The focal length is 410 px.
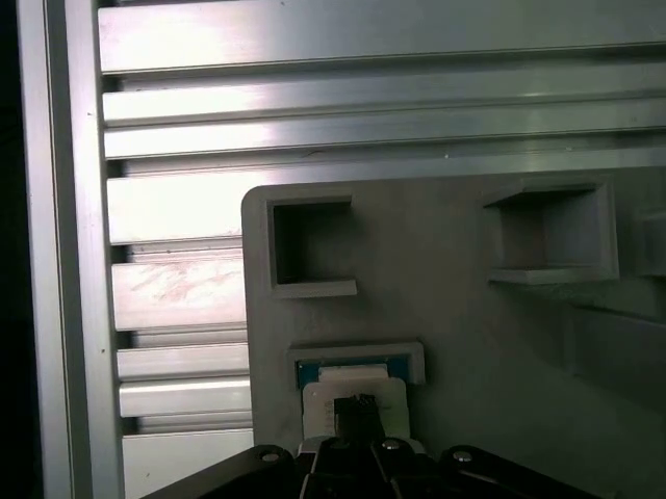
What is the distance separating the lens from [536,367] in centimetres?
18.4

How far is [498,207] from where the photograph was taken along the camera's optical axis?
184 millimetres

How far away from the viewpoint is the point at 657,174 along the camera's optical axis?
0.612ft

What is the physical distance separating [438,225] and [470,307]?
3.9 centimetres

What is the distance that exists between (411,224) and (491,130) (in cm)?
5.9

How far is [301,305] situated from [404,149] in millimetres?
86

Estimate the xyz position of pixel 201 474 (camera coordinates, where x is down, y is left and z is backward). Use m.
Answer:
(0.052, 0.031, -0.097)

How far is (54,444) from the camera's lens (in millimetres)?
187

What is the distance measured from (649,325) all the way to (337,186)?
12.7 cm

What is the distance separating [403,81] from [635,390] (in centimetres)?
15.6

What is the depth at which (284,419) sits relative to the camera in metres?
0.183

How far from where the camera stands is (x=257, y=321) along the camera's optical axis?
0.184 m

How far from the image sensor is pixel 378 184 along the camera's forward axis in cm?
18.4

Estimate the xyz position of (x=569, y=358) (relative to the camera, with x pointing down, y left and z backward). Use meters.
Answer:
(0.047, -0.107, -0.184)

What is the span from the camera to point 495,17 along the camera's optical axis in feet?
0.627

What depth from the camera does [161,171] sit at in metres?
0.193

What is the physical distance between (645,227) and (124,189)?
9.30 inches

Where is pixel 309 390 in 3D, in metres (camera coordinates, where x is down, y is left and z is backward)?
(0.056, 0.009, -0.168)
